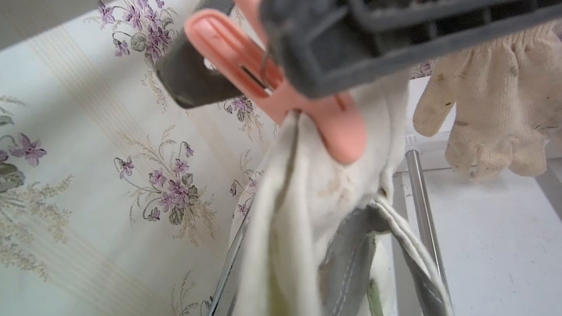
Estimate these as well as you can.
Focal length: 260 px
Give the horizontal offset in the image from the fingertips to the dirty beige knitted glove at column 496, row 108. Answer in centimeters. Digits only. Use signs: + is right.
20.5
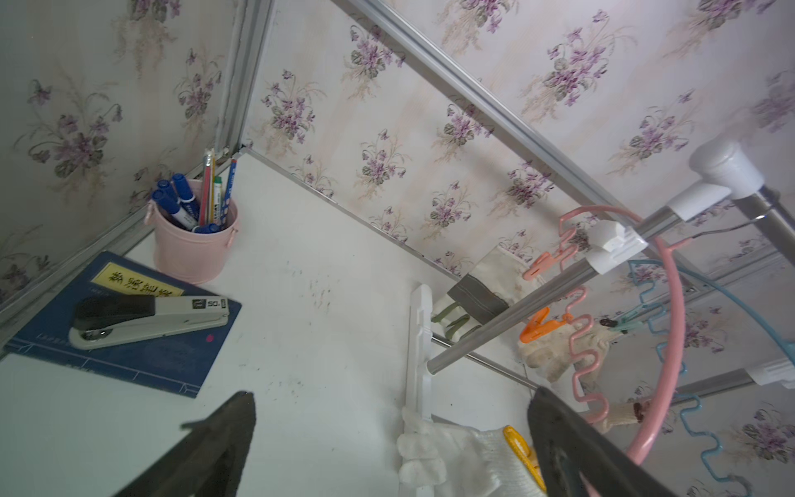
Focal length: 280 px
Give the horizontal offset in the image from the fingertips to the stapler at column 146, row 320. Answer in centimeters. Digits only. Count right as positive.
-28.7
